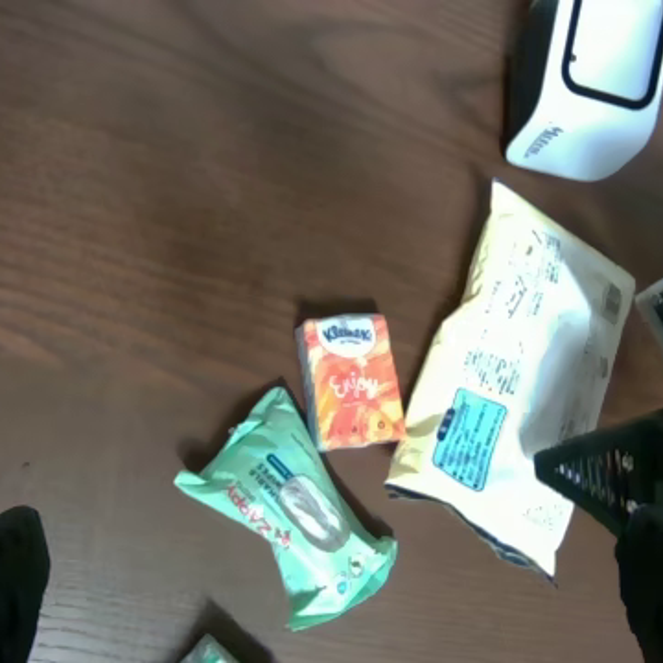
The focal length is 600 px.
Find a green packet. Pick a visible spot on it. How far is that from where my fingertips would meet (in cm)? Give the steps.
Where the fingertips would meet: at (321, 544), depth ≈ 9.5 cm
Green packet: at (262, 485), depth ≈ 30.8 cm
Ahead = object depth - fingertip depth = 30.8 - 9.5 = 21.3 cm
Right of the fingertips ≈ -3.2 cm
Down from the fingertips ≈ 4.5 cm
Straight-line distance = √(ahead² + right² + down²) = √(21.3² + (-3.2)² + 4.5²) = 22.0 cm
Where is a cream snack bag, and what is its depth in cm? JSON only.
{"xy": [512, 383], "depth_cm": 36.9}
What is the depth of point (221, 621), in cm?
32.4
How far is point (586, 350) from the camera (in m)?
0.392
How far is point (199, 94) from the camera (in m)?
0.379
